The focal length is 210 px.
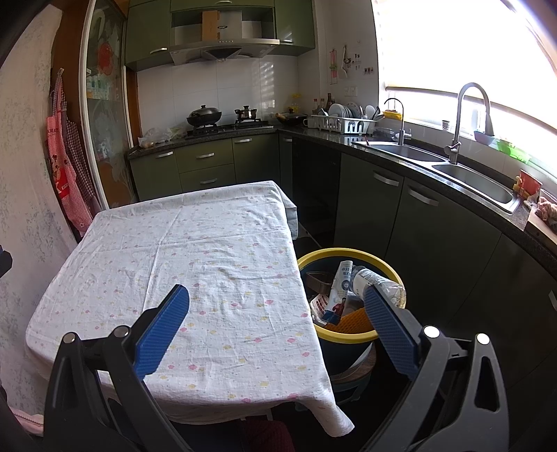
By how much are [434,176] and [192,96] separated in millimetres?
2078

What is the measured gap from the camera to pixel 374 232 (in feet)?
2.815

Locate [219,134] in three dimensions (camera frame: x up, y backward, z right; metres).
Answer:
(0.740, -1.539, -0.442)

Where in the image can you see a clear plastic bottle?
(379, 283)

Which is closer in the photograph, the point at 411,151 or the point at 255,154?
the point at 411,151

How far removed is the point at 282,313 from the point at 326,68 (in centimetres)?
207.3

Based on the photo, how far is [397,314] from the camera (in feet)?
0.251

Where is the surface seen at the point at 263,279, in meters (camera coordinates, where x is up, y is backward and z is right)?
(-0.082, -0.332, -0.019)

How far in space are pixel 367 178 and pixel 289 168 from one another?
0.874 m

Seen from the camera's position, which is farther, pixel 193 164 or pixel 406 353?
pixel 193 164

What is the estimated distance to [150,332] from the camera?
68mm

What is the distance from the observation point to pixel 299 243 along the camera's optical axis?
153.4cm

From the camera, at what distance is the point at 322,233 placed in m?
1.364

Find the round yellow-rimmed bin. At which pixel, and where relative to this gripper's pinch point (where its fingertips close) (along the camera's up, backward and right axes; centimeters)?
(348,336), offset (-12.3, -14.1, 10.4)

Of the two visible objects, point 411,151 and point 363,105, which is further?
point 363,105

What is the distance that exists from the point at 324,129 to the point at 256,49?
3.376 feet

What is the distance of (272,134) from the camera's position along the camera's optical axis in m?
1.645

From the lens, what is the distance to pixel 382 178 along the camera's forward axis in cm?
72.3

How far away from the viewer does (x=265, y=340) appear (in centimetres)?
23.8
